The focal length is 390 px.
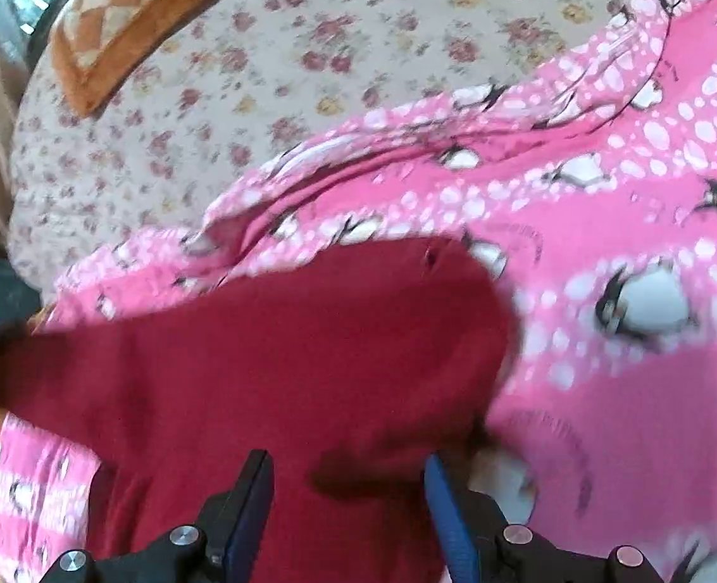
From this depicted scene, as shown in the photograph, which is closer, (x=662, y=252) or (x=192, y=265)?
(x=662, y=252)

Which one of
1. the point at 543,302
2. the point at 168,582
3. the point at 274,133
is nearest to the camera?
the point at 168,582

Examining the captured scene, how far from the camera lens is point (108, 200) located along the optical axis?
53.2 centimetres

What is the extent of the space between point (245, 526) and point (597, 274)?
197 millimetres

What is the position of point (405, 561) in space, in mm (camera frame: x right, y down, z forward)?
(21, 107, 129)

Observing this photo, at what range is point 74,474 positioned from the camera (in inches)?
13.57

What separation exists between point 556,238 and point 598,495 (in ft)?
0.497

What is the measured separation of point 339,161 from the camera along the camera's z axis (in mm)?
333

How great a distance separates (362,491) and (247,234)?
332mm

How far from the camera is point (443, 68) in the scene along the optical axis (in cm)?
31.1

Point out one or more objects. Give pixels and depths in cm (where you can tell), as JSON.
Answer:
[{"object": "pink penguin blanket", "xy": [657, 304], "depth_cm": 14.6}, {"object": "red sweater", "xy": [277, 367]}, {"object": "floral bedsheet", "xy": [340, 40], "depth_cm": 33.2}]

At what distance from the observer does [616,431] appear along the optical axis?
125 millimetres

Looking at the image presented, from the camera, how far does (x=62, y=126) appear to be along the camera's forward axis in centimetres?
46.7

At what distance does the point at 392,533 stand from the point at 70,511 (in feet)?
1.320

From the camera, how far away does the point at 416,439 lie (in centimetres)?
14.7

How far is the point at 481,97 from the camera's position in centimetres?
28.7

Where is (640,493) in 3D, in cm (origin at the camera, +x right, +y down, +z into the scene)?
(10.7, 6.8, 10.3)

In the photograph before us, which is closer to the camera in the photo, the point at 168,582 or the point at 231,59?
the point at 168,582
